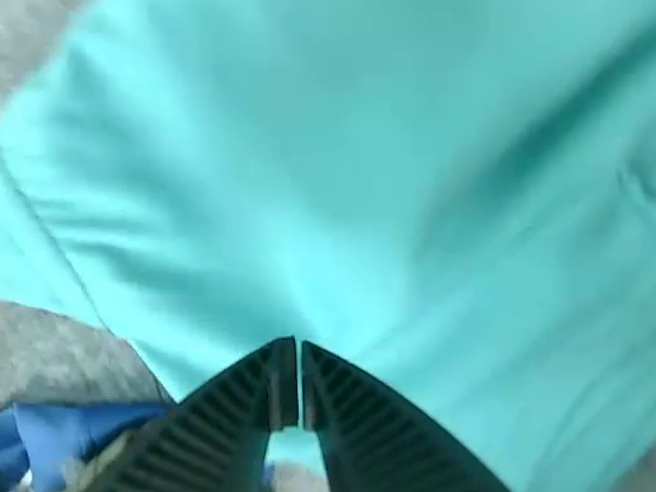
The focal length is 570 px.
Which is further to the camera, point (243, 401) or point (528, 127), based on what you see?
point (528, 127)

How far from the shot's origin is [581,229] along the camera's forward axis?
166 mm

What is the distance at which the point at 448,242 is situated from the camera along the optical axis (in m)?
0.171

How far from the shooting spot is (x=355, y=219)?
0.172m

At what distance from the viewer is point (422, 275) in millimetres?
173

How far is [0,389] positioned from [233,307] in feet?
0.295

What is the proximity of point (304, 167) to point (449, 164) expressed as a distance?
0.042m

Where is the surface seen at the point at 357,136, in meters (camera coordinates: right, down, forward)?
(0.009, -0.032, 0.167)

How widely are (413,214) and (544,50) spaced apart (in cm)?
5.6

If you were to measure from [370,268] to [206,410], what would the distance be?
8.0 cm

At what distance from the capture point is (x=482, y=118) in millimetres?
162

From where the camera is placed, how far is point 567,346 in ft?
0.567

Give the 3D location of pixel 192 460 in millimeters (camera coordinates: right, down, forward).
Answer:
(-22, 34, 91)

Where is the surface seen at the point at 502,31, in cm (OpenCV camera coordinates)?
(4.7, -5.8, 15.7)

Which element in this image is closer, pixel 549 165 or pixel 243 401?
pixel 243 401

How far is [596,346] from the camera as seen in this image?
172 millimetres

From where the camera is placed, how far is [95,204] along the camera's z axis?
0.180 meters

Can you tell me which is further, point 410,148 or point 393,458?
point 410,148

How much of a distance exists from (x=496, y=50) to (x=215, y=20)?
0.258 feet

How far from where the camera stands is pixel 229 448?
9.5 centimetres

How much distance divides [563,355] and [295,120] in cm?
10.7
